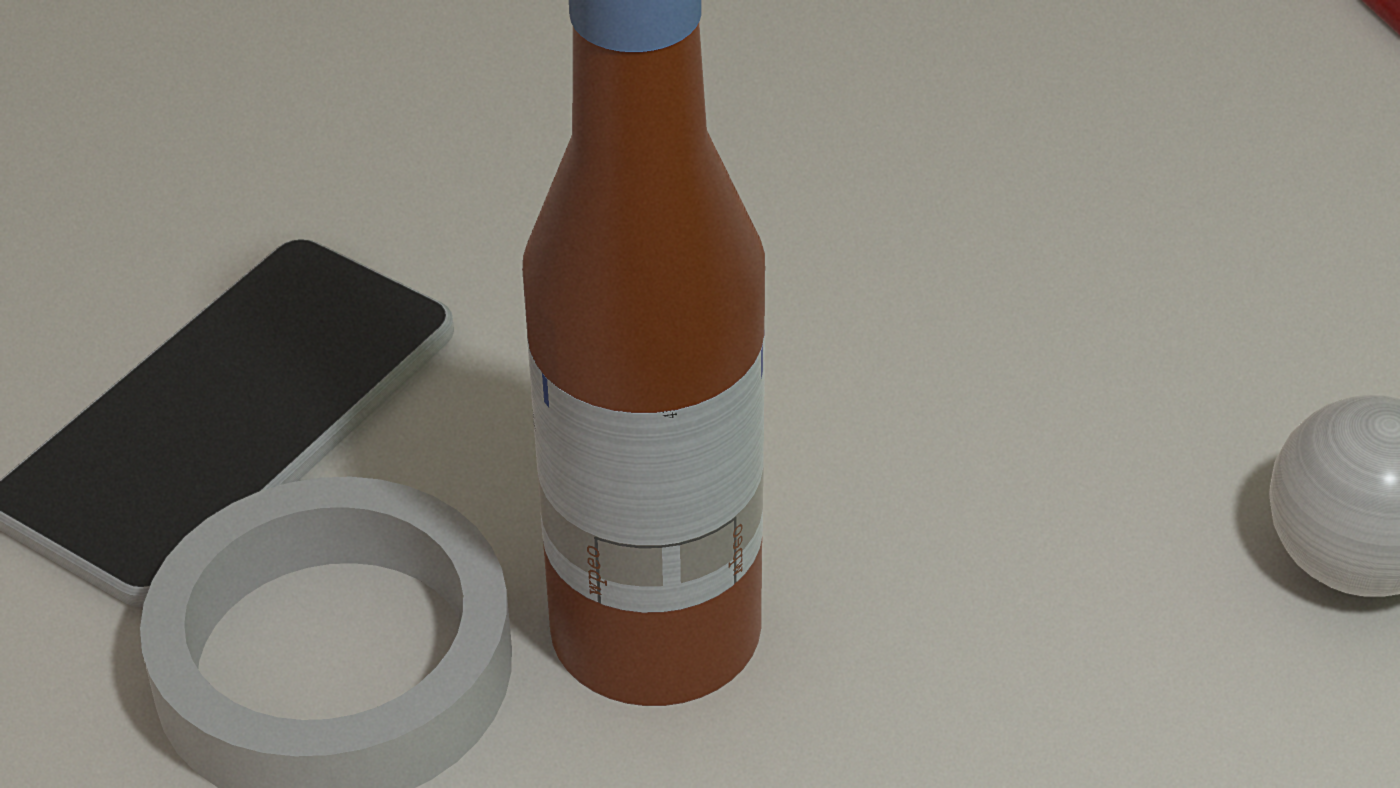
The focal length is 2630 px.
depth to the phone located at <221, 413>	0.80 meters.
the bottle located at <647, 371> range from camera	0.63 meters.
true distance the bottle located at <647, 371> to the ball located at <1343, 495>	0.21 meters.
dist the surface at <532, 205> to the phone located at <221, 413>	0.14 meters.
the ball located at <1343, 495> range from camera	0.72 meters.
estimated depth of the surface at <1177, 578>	0.76 meters.
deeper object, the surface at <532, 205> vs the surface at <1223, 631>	The surface at <532, 205>.
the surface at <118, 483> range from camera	0.78 meters.
